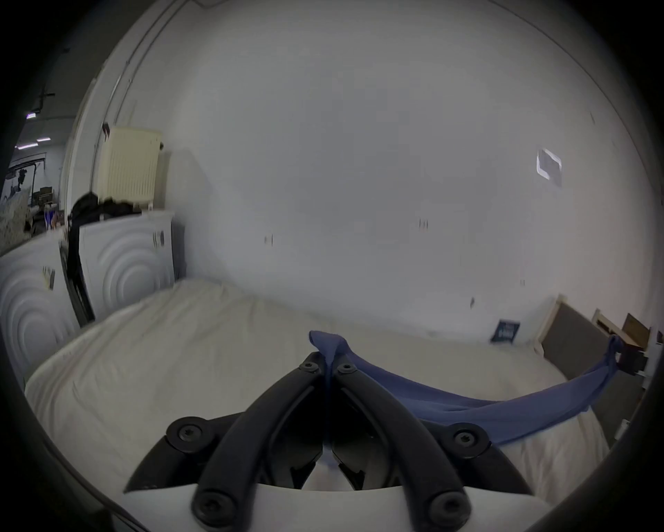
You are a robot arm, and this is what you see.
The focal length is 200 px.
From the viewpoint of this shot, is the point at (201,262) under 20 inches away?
No
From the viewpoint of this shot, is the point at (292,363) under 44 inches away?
Yes
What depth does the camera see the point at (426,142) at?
24.4 inches
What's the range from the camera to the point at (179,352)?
16.5 inches
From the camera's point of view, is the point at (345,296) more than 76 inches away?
No
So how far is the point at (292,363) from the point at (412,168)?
31.5 inches
